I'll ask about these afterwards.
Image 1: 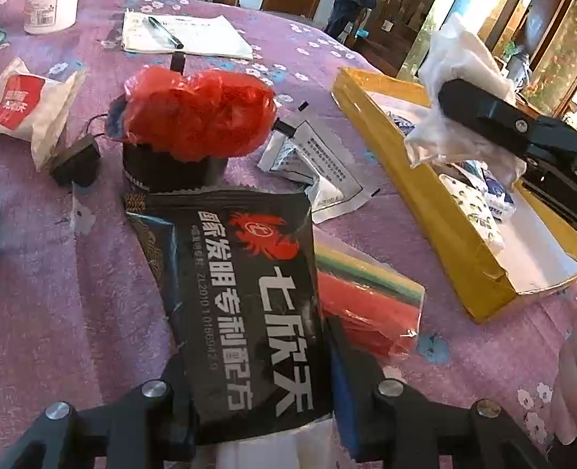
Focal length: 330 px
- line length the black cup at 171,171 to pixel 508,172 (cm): 15
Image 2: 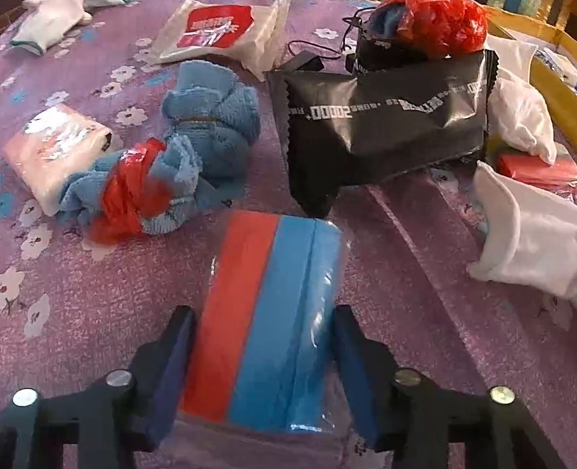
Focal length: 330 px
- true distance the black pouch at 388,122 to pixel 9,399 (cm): 20
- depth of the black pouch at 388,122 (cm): 12
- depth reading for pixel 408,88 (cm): 12
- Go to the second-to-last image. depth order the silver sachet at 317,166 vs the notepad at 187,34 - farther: notepad
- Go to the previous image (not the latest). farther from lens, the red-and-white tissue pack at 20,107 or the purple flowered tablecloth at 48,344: red-and-white tissue pack
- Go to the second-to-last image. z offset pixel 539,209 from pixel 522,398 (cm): 17
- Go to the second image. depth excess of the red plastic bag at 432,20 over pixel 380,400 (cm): 5
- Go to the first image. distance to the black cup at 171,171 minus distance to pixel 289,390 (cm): 5
